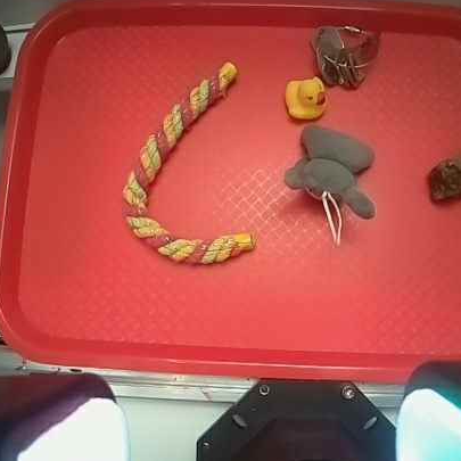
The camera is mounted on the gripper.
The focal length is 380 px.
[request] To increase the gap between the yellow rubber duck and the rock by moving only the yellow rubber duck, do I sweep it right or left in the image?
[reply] left
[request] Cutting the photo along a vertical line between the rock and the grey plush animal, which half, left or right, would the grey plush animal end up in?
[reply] left
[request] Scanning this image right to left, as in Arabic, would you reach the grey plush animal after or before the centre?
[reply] before
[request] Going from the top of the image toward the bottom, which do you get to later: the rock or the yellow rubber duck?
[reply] the rock
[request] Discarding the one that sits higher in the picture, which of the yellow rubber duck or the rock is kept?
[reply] the rock
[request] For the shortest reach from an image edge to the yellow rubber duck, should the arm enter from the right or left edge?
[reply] right
